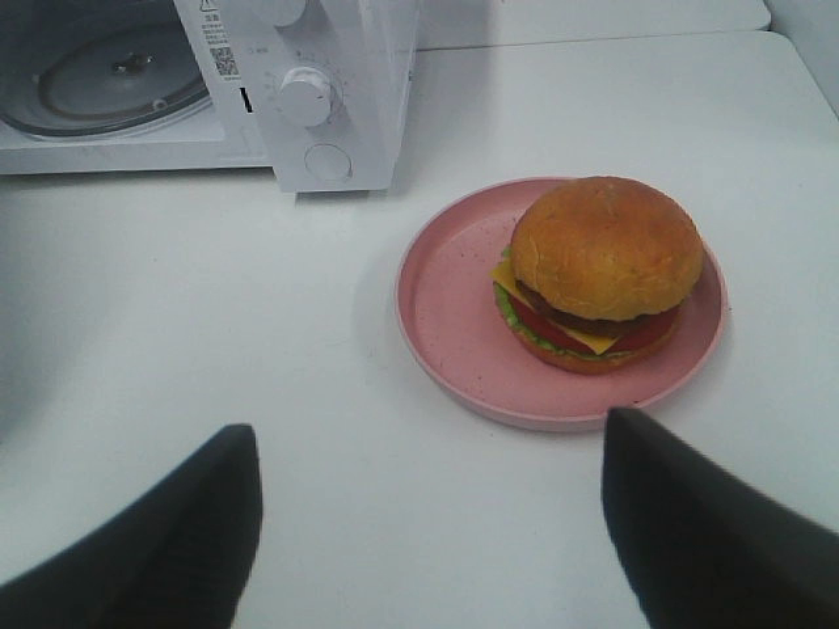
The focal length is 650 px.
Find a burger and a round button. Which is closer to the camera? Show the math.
Burger: pixel (595, 275), depth ≈ 35.2 cm
Round button: pixel (328, 163), depth ≈ 50.0 cm
Compare the depths: 35.2 < 50.0
Closer to the camera: burger
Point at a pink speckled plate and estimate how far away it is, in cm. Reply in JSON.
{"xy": [455, 333], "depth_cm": 44.0}
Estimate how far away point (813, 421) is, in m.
0.380
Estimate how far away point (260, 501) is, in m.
0.119
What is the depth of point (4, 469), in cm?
41.1
